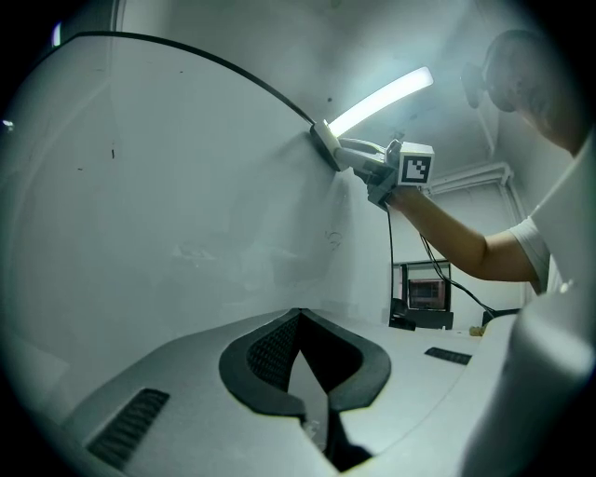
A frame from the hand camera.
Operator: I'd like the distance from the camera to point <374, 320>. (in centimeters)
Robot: Its depth is about 35.0 centimeters.
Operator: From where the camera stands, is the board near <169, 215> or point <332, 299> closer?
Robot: Going with the board near <169, 215>.
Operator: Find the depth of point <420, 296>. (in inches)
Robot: Close to 68.9 inches.
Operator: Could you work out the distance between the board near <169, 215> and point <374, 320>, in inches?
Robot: That's roughly 19.6 inches.
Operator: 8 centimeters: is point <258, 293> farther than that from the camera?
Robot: Yes
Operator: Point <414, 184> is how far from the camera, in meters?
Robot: Point <414, 184> sits about 0.216 meters away.
